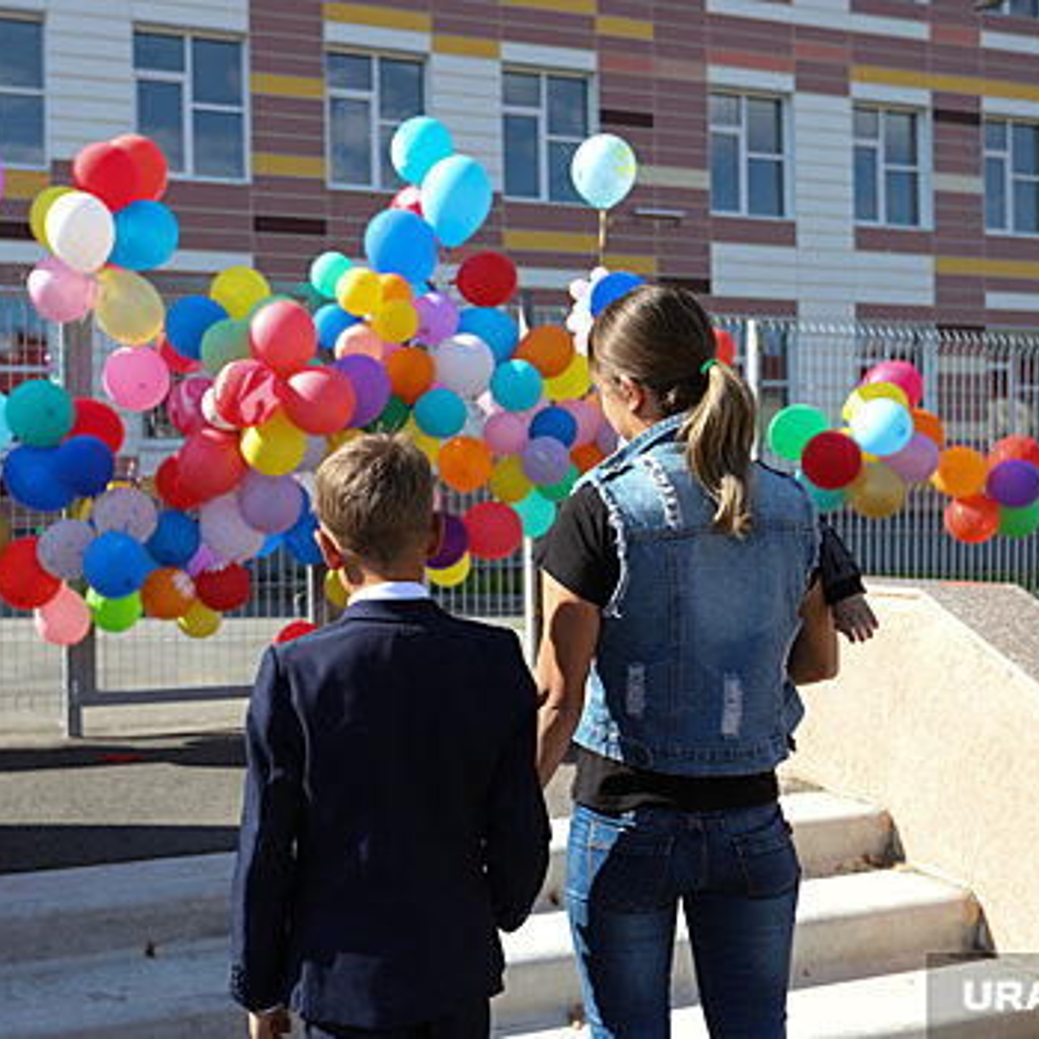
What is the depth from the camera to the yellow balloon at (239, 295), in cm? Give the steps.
Edge pixels: (220, 305), (257, 271)
Real size across the view ≈ 24.3 cm
Size in the image = √((257 - 220)² + (305 - 271)²) = 50 px
Focal length ≈ 1290 px
Depth = focal length × real size / size in the image = 1290 × 24.3 / 50 = 626.9 cm
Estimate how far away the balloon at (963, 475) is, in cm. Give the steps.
Edge pixels: (931, 476), (988, 476)
Real size across the view ≈ 30.2 cm
Size in the image = 988 - 931 = 57 px
Depth = focal length × real size / size in the image = 1290 × 30.2 / 57 = 683.5 cm
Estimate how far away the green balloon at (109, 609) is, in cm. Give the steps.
Edge pixels: (89, 610), (143, 610)
Real size across the view ≈ 25.8 cm
Size in the image = 143 - 89 = 54 px
Depth = focal length × real size / size in the image = 1290 × 25.8 / 54 = 616.3 cm
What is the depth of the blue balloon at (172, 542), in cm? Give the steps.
Edge pixels: (172, 509), (172, 567)
Real size across the view ≈ 26.7 cm
Size in the image = 567 - 509 = 58 px
Depth = focal length × real size / size in the image = 1290 × 26.7 / 58 = 593.8 cm
